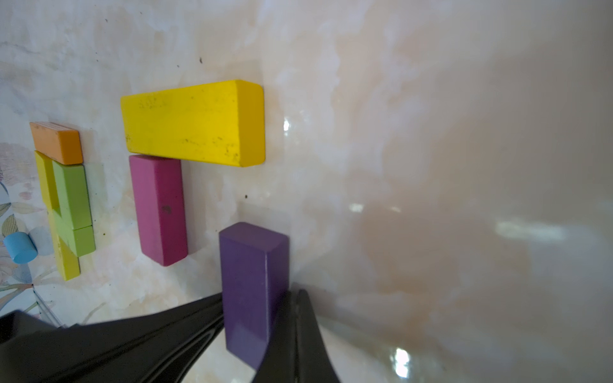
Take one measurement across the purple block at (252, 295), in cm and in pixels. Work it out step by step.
True size ≈ 2.8 cm
Edges: (222, 295), (283, 295)
Apparent size = 283 − 222 = 61 px
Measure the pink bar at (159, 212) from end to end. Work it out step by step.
True size ≈ 6.0 cm
Edges: (154, 156), (164, 265)
Apparent size = √((164 − 154)² + (265 − 156)²) = 109 px
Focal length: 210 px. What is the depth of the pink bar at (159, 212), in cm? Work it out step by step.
Distance = focal length × true size ÷ apparent size = 210 × 6.0 ÷ 109 = 11.6 cm
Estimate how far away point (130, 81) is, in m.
0.143
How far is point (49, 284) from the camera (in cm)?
39.6
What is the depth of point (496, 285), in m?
0.063
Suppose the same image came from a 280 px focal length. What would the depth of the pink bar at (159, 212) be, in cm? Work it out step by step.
Distance = focal length × true size ÷ apparent size = 280 × 6.0 ÷ 109 = 15.4 cm
